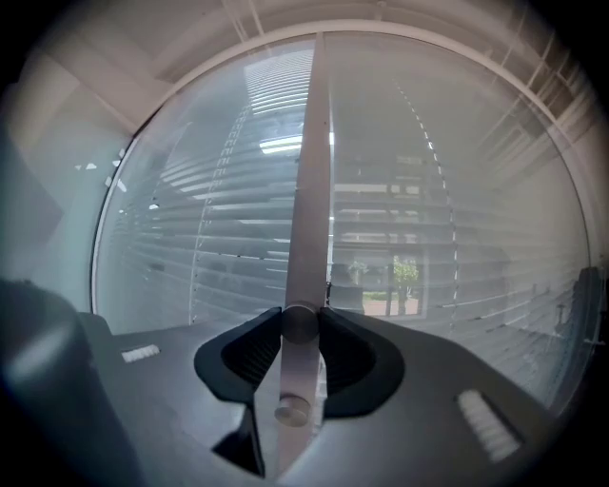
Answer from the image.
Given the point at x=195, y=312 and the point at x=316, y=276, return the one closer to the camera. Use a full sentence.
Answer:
Comparing the point at x=195, y=312 with the point at x=316, y=276, the nearer to the camera is the point at x=316, y=276.
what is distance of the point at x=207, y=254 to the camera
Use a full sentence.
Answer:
Seen from the camera, the point at x=207, y=254 lies at a depth of 18.9 centimetres.
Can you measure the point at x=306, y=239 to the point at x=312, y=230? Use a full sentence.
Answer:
The vector from the point at x=306, y=239 to the point at x=312, y=230 has a length of 0.8 centimetres.
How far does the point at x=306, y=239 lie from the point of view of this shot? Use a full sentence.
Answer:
The point at x=306, y=239 is at a depth of 11.4 centimetres.
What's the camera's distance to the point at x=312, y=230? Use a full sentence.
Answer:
From where the picture was taken, the point at x=312, y=230 is about 11.4 centimetres away.
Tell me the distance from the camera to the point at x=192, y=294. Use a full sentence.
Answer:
The z-distance from the camera to the point at x=192, y=294 is 18.2 centimetres.
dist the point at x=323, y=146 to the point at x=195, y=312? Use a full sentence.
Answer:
As the crow flies, the point at x=323, y=146 to the point at x=195, y=312 is 27.5 centimetres.
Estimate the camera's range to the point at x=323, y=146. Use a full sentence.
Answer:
The camera depth at the point at x=323, y=146 is 12.3 centimetres.
